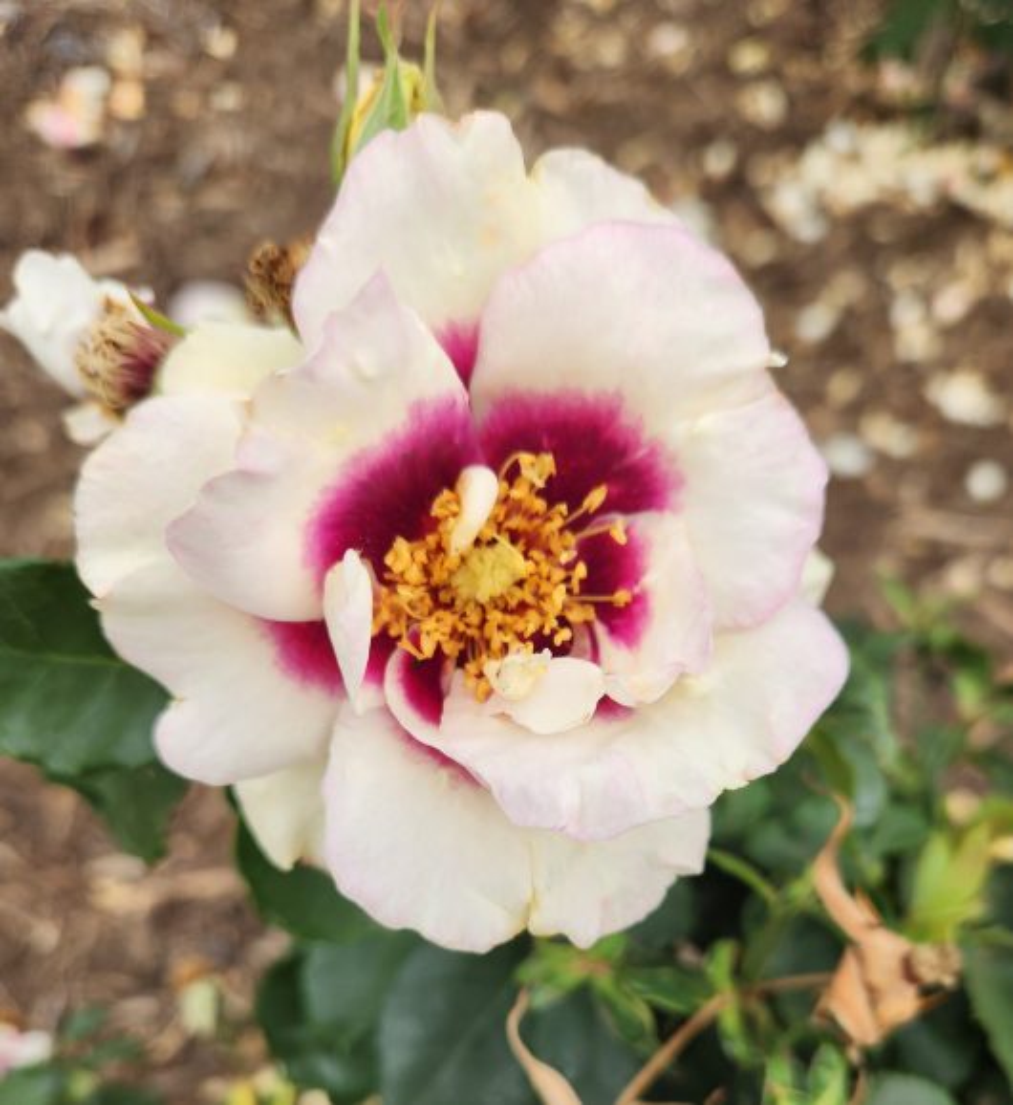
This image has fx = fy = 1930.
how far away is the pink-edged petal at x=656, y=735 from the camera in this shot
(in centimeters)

19.5 centimeters

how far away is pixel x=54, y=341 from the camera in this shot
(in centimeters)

21.4 centimeters

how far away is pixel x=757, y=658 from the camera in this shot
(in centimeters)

19.8 centimeters

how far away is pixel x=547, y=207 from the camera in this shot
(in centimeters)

19.2 centimeters

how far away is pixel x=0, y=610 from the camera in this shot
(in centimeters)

20.7 centimeters

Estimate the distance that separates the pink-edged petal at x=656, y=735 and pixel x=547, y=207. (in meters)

0.054 meters

